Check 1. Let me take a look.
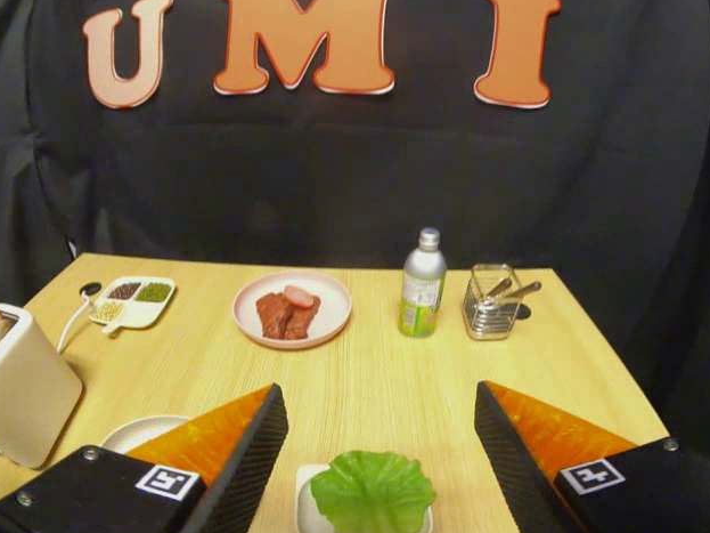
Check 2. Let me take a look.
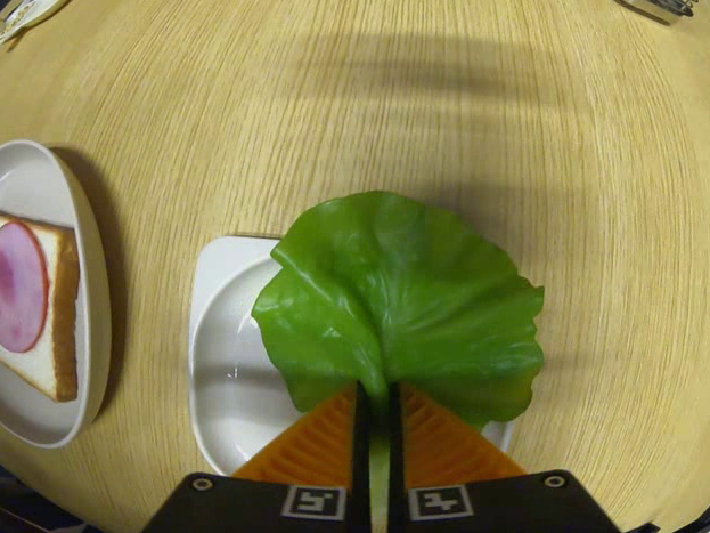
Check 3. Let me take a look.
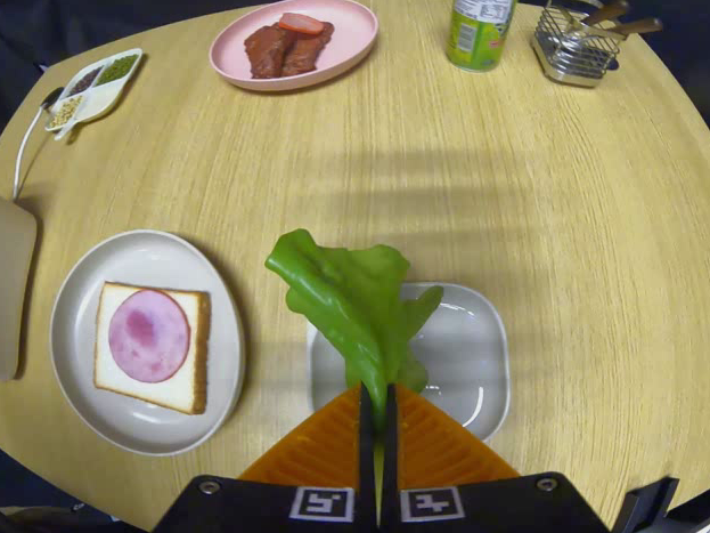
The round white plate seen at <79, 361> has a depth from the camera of 268mm.
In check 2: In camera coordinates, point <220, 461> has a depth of 147mm.
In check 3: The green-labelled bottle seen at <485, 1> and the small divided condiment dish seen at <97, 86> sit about 534mm from each other.
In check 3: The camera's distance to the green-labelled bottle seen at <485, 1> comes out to 245mm.
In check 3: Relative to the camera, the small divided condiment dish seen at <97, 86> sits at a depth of 397mm.
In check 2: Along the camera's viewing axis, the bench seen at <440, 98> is 167mm out.
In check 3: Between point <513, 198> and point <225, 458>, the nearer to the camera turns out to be point <225, 458>.
